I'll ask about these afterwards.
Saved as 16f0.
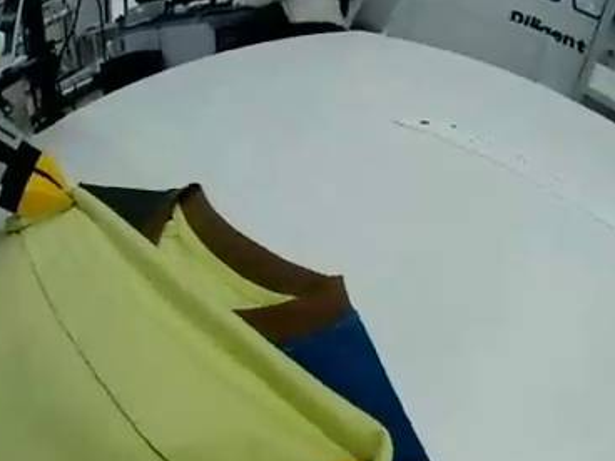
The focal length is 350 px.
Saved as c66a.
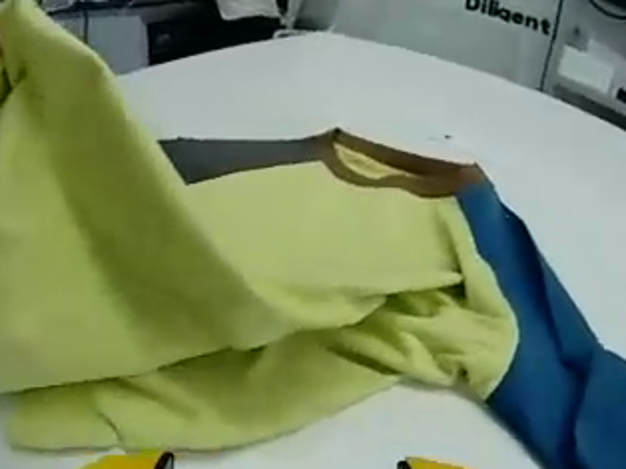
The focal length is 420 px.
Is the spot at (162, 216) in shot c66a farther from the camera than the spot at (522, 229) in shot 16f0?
no

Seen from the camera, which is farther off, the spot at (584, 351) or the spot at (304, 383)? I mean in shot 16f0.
spot at (584, 351)

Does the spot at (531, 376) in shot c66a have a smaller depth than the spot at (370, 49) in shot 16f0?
yes

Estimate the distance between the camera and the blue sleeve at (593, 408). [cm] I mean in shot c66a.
17.0

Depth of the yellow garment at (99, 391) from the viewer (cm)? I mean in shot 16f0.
12.2

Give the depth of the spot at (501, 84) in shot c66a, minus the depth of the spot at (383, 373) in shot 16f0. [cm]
70.1

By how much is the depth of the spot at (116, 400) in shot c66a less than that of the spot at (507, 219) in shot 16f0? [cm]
6.8

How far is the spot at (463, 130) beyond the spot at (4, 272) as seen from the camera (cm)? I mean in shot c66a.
36.6

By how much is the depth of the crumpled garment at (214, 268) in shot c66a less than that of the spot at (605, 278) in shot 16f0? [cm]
3.9

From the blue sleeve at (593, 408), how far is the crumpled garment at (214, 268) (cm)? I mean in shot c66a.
19.8

